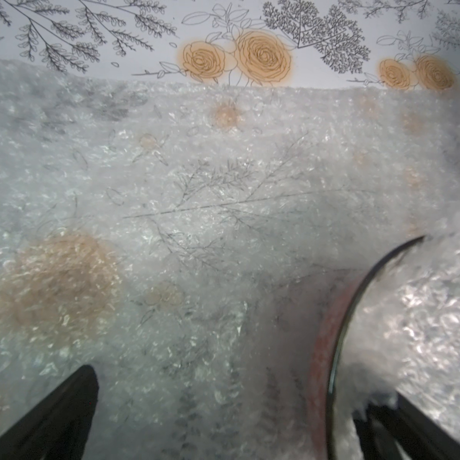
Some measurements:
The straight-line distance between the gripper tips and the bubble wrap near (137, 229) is 7.1 centimetres.
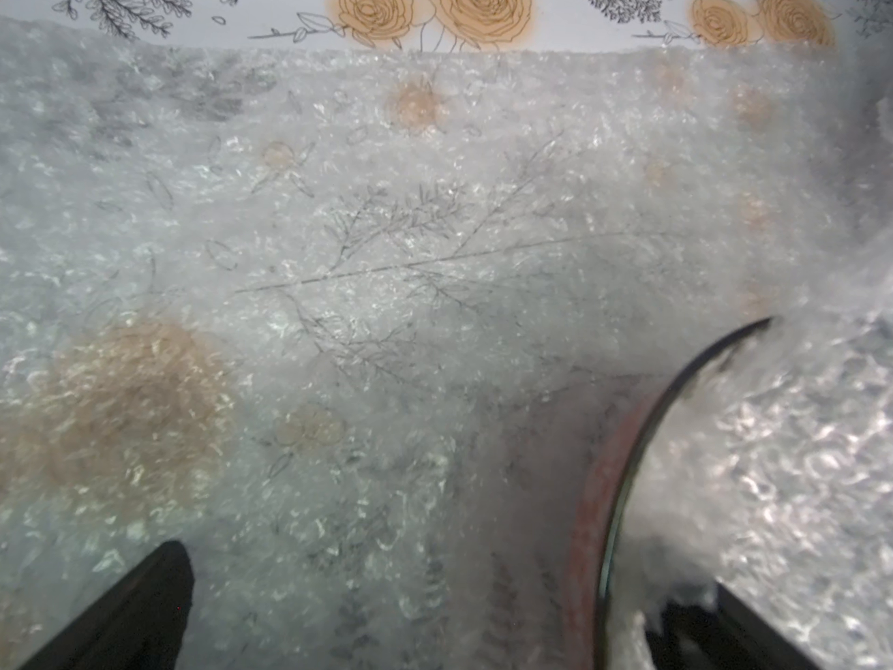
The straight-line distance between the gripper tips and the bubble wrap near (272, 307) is 7.0 centimetres.
